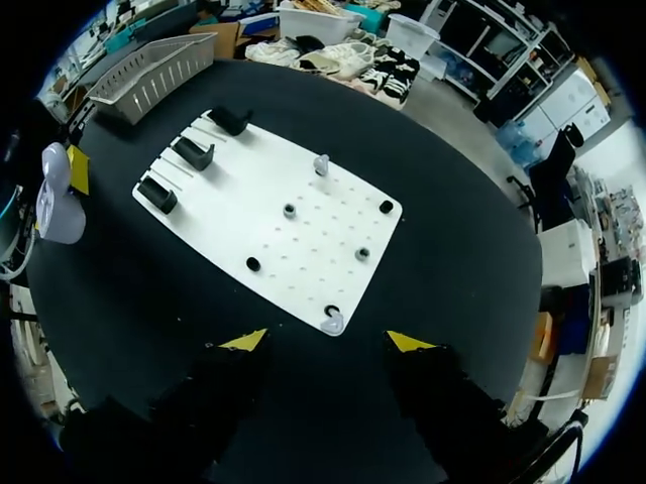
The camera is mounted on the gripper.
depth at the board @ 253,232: 0.192 m
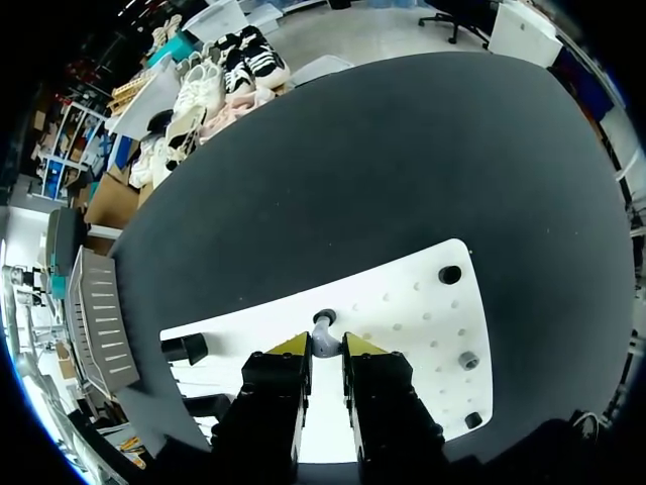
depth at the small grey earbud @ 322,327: 0.105 m
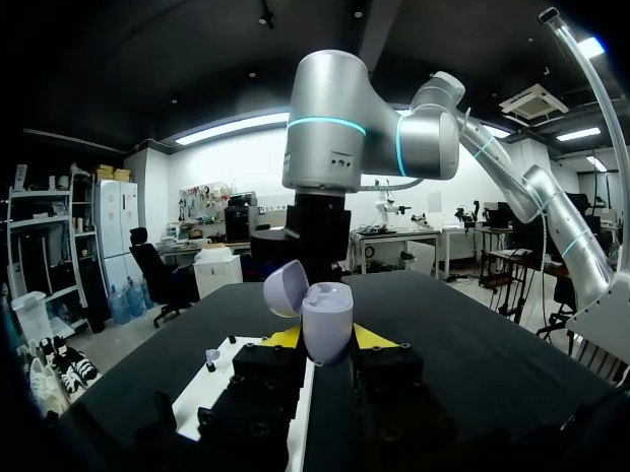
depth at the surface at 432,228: 2.238 m
